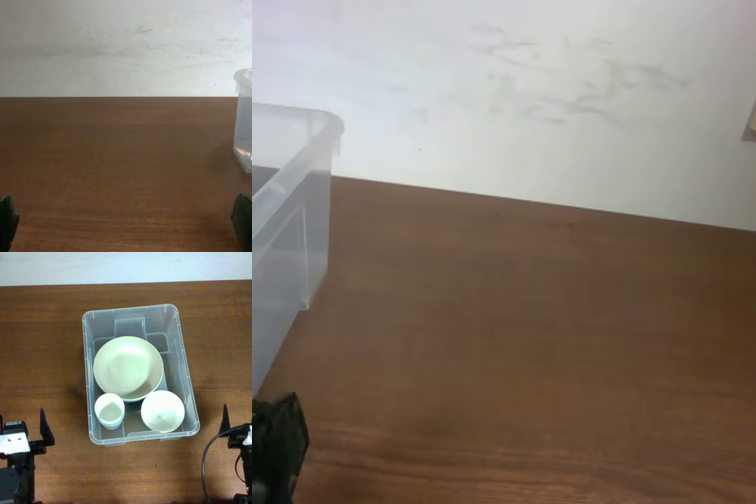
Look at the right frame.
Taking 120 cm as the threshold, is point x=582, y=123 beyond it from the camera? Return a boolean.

False

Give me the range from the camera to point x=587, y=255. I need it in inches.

Looks like 20.3 in.

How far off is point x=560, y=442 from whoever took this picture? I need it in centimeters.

Looks like 29.6 cm.

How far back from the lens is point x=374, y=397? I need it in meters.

That's 0.309 m.

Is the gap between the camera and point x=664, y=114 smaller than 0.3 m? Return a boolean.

False

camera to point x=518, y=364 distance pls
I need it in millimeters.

Roughly 352 mm from the viewpoint.

